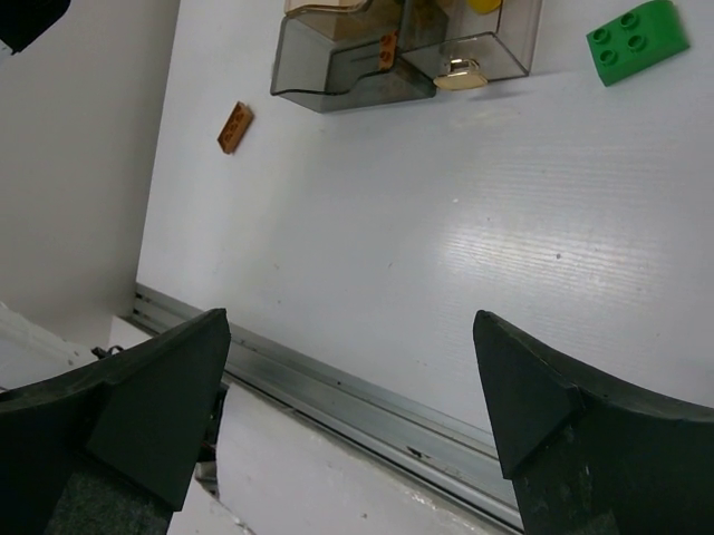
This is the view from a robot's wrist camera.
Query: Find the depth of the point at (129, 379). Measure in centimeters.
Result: It's roughly 8.9 cm from the lens.
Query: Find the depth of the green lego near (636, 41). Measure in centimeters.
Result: It's roughly 26.3 cm from the lens.
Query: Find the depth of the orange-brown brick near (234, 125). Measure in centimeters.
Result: It's roughly 57.4 cm from the lens.
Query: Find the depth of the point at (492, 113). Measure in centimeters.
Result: It's roughly 34.1 cm from the lens.
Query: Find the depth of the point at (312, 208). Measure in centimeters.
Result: It's roughly 47.1 cm from the lens.
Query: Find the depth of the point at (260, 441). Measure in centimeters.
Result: It's roughly 48.4 cm from the lens.
